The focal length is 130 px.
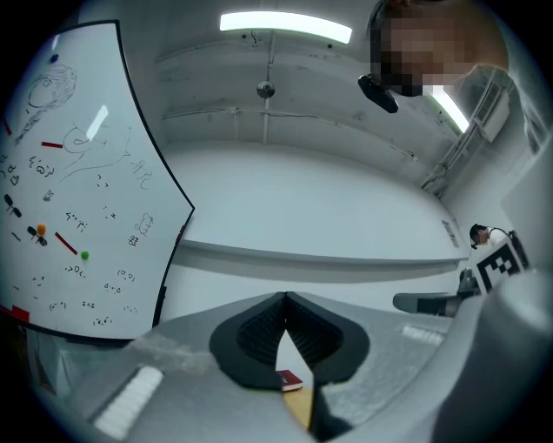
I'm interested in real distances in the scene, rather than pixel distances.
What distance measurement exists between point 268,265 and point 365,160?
2.096 metres

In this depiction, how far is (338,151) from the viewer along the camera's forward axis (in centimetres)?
169.4

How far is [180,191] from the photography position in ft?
2.353

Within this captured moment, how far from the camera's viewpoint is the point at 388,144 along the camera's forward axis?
55.21 inches

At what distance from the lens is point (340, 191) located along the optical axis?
1236 millimetres

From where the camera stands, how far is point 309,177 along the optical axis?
4.315 feet

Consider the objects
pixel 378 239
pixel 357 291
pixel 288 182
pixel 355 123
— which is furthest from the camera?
pixel 355 123

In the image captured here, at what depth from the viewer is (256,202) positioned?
103.6cm

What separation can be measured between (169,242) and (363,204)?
1.614m

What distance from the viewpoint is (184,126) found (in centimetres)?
153.3

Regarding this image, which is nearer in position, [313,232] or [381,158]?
[313,232]

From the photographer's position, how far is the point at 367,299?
78.6cm

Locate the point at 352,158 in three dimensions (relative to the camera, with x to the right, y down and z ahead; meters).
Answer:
(1.167, -0.976, 1.737)

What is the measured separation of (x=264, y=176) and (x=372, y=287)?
1.388m

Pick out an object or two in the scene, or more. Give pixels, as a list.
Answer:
- red book [289, 379]

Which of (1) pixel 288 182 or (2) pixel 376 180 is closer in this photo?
(1) pixel 288 182

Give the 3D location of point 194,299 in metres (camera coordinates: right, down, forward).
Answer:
(-0.552, 0.519, 0.714)

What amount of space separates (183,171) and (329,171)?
5.439ft
